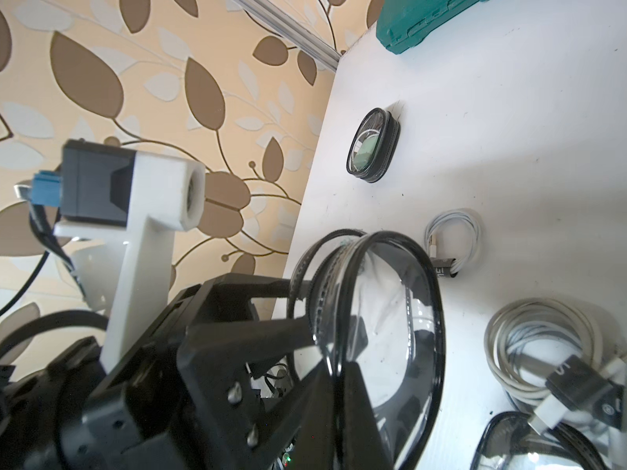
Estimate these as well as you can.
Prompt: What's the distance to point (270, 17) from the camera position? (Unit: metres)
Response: 0.674m.

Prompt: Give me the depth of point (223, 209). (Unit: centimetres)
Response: 67.7cm.

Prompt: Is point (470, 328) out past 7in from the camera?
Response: Yes.

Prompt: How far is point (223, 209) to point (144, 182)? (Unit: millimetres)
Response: 563mm.

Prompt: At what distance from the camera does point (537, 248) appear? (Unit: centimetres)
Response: 19.4cm.

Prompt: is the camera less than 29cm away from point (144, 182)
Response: Yes.

